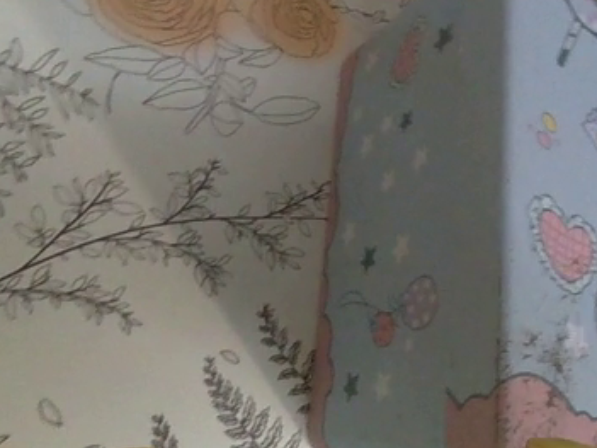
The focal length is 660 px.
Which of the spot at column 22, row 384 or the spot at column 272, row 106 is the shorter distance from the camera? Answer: The spot at column 22, row 384
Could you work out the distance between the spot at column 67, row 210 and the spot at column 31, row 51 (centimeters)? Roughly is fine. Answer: 4cm
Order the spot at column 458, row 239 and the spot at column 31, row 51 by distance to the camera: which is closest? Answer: The spot at column 458, row 239
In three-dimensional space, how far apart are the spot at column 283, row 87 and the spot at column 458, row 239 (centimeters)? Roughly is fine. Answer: 8cm
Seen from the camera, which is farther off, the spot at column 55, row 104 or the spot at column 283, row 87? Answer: The spot at column 283, row 87
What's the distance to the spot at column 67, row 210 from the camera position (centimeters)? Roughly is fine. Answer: 16cm
